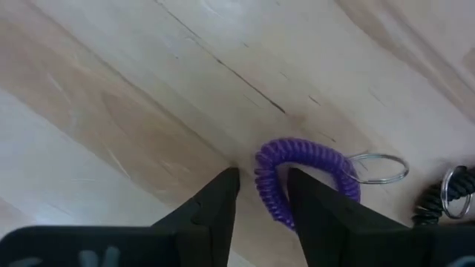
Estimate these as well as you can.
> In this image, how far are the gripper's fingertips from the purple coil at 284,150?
0.7 inches
